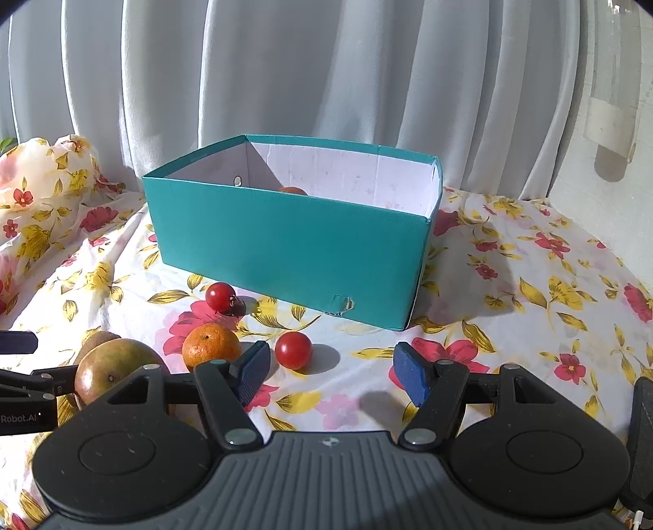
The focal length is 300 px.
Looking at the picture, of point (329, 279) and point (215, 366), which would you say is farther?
point (329, 279)

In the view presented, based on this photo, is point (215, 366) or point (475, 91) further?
point (475, 91)

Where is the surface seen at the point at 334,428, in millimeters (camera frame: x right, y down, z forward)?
(4, 101, 183)

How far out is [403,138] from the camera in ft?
1.61

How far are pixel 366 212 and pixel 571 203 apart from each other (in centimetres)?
57.9

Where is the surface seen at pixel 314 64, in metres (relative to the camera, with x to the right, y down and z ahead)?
(-0.024, -0.345, 0.410)

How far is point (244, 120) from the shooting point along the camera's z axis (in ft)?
1.48

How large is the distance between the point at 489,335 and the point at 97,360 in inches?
12.14

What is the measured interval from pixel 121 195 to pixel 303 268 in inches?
19.92

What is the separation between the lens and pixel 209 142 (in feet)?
1.50

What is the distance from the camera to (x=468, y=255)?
361mm

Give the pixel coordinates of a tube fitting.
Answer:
[610, 121]

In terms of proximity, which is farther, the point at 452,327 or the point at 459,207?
the point at 459,207

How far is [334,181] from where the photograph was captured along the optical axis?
1.366ft

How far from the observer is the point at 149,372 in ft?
0.26

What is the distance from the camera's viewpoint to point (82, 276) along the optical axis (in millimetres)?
297

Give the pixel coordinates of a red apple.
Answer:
(292,190)

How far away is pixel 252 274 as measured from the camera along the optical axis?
0.28 meters

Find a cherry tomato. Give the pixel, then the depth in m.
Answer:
(294, 350), 0.214 m

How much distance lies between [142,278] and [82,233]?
224 mm
